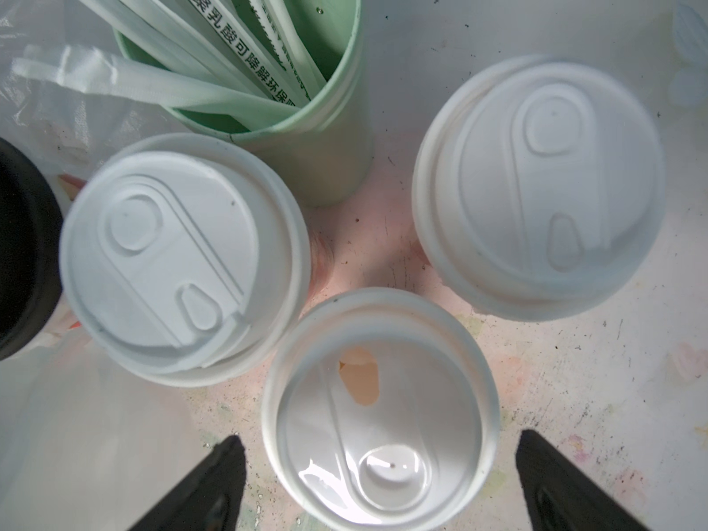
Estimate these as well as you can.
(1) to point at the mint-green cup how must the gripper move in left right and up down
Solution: 3.0 cm to the left, 7.5 cm up.
